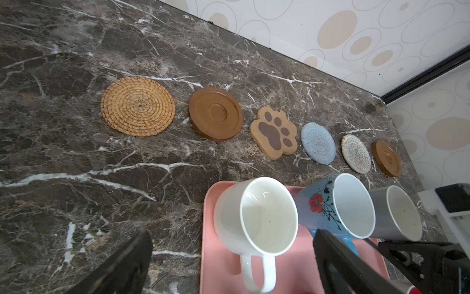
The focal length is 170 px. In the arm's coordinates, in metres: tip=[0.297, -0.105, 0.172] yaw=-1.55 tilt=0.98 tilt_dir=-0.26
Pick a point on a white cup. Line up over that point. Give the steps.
White cup: pixel (255, 211)
Going straight down, the gripper lands at: (186, 239)
Offset right in the picture: about 0.110 m
Offset up in the picture: about 0.038 m
Picture right, in the arm's axes = (cos(yaw), sin(yaw)) = (cos(-1.55), sin(-1.55)) = (0.021, -1.000)
Picture up, in the arm's axes = (-sin(yaw), cos(yaw)) = (1.000, 0.021)
Move = offset right * picture right + offset up * picture up = 0.110 * (0.021, -1.000) + 0.038 * (1.000, 0.021) = (0.040, -0.109) m
Goal = tip + move = (0.297, -0.105) + (0.040, -0.109) = (0.337, -0.214) m
Length of the move = sqrt(0.040^2 + (-0.109)^2) = 0.116 m
Lined up to begin with (within 0.02 m)? 0.116 >= 0.02, so no
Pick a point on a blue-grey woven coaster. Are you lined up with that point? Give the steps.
Blue-grey woven coaster: pixel (315, 136)
Going straight down, the gripper lands at: (186, 239)
Offset right in the picture: about 0.290 m
Offset up in the picture: about 0.209 m
Picture right, in the arm's axes = (cos(yaw), sin(yaw)) = (cos(-1.55), sin(-1.55)) = (0.021, -1.000)
Picture up, in the arm's axes = (-sin(yaw), cos(yaw)) = (1.000, 0.021)
Move = offset right * picture right + offset up * picture up = 0.290 * (0.021, -1.000) + 0.209 * (1.000, 0.021) = (0.215, -0.286) m
Goal = tip + move = (0.297, -0.105) + (0.215, -0.286) = (0.512, -0.391) m
Length of the move = sqrt(0.215^2 + (-0.286)^2) = 0.358 m
Lined up (within 0.02 m)? 0.358 >= 0.02, so no
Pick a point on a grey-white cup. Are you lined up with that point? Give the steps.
Grey-white cup: pixel (399, 226)
Going straight down, the gripper lands at: (186, 239)
Offset right in the picture: about 0.317 m
Offset up in the picture: about 0.014 m
Picture right, in the arm's axes = (cos(yaw), sin(yaw)) = (cos(-1.55), sin(-1.55)) = (0.021, -1.000)
Picture up, in the arm's axes = (-sin(yaw), cos(yaw)) = (1.000, 0.021)
Move = offset right * picture right + offset up * picture up = 0.317 * (0.021, -1.000) + 0.014 * (1.000, 0.021) = (0.021, -0.317) m
Goal = tip + move = (0.297, -0.105) + (0.021, -0.317) = (0.318, -0.422) m
Length of the move = sqrt(0.021^2 + (-0.317)^2) = 0.318 m
Lined up (within 0.02 m)? 0.318 >= 0.02, so no
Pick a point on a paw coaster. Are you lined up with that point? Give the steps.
Paw coaster: pixel (273, 132)
Going straight down, the gripper lands at: (186, 239)
Offset right in the picture: about 0.162 m
Offset up in the picture: about 0.192 m
Picture right, in the arm's axes = (cos(yaw), sin(yaw)) = (cos(-1.55), sin(-1.55)) = (0.021, -1.000)
Picture up, in the arm's axes = (-sin(yaw), cos(yaw)) = (1.000, 0.021)
Move = offset right * picture right + offset up * picture up = 0.162 * (0.021, -1.000) + 0.192 * (1.000, 0.021) = (0.195, -0.158) m
Goal = tip + move = (0.297, -0.105) + (0.195, -0.158) = (0.492, -0.263) m
Length of the move = sqrt(0.195^2 + (-0.158)^2) = 0.251 m
Lined up (within 0.02 m)? 0.251 >= 0.02, so no
